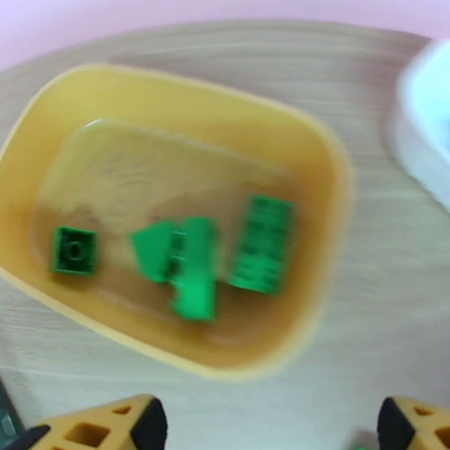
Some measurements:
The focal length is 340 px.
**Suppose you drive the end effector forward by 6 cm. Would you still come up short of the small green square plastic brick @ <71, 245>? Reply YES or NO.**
YES

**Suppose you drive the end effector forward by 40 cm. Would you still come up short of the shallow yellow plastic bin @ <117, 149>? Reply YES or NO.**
NO

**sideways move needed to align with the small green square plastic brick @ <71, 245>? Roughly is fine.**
14 cm to the left

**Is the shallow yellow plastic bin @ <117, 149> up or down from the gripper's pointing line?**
up

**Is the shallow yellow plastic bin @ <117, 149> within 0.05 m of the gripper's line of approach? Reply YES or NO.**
NO

